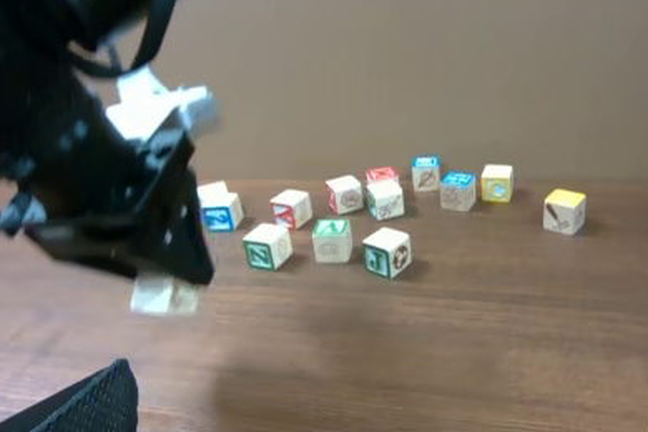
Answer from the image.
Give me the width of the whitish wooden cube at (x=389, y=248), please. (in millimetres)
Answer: 40 millimeters
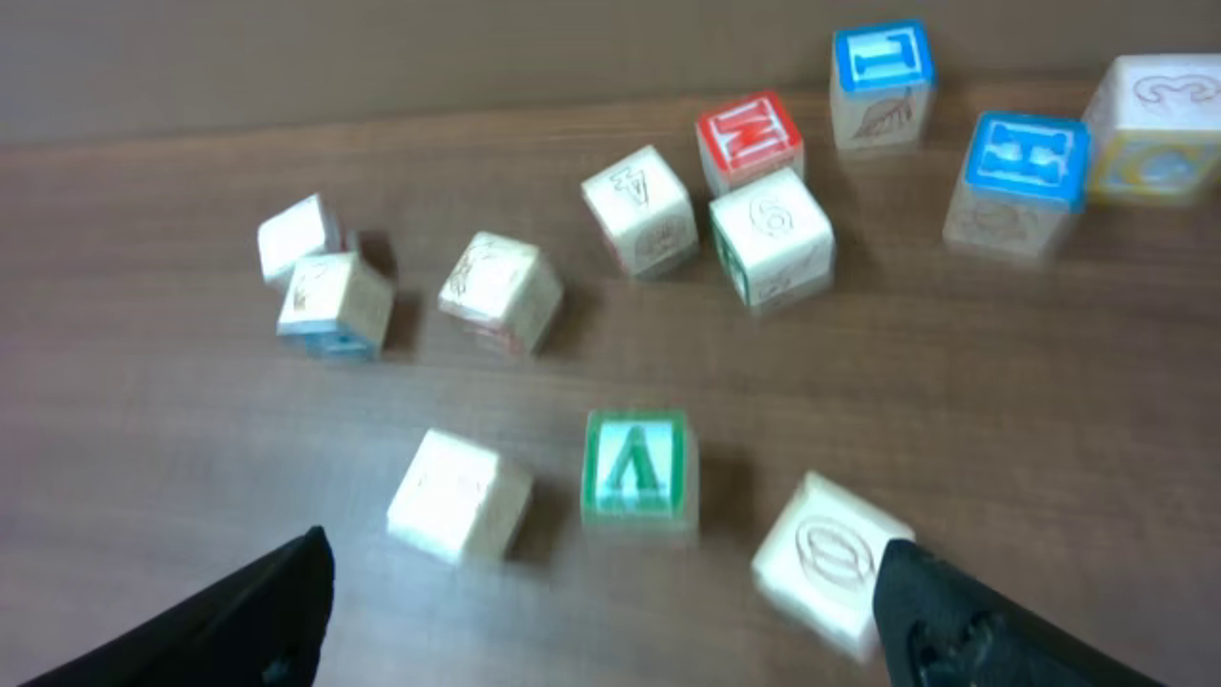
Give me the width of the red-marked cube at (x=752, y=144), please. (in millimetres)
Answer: 34 millimeters
